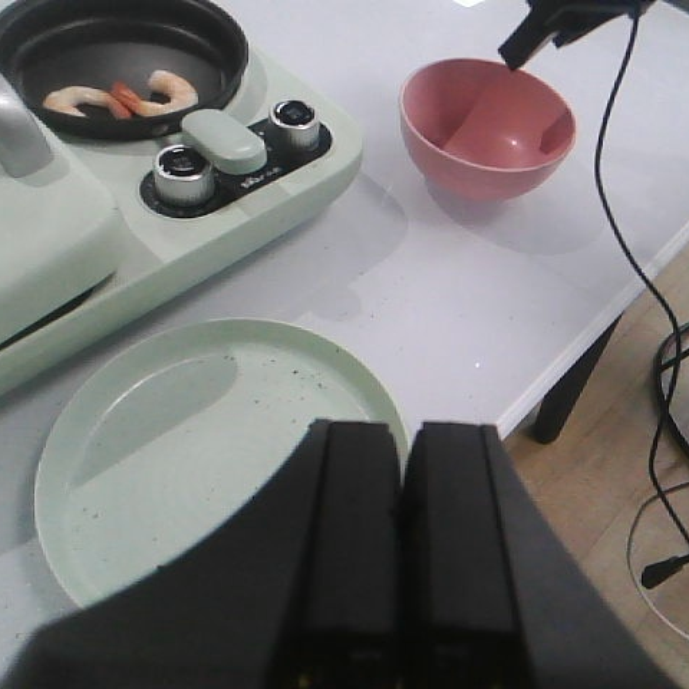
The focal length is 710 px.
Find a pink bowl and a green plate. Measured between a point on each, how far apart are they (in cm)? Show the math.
Pink bowl: at (488, 129), depth ~ 59.0 cm
Green plate: at (190, 419), depth ~ 39.5 cm
Difference across the image ~ 28.4 cm
Depth difference = 59.0 - 39.5 = 19.5 cm
Total distance = sqrt(difference across the image**2 + depth difference**2) = sqrt(28.4**2 + 19.5**2) = 34.5 cm
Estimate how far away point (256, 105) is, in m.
0.493
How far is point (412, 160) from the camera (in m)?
0.526
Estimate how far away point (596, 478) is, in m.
1.473
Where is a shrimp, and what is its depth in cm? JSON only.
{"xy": [62, 101], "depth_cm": 45.4}
